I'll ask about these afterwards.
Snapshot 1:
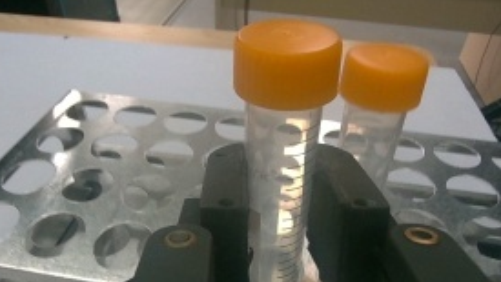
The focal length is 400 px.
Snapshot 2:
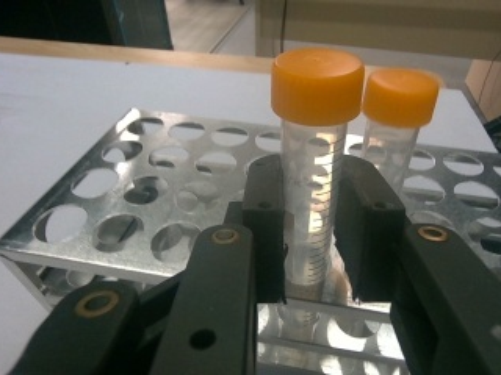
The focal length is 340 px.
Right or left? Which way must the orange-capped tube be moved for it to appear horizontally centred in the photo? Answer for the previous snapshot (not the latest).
left
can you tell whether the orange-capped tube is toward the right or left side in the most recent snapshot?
right
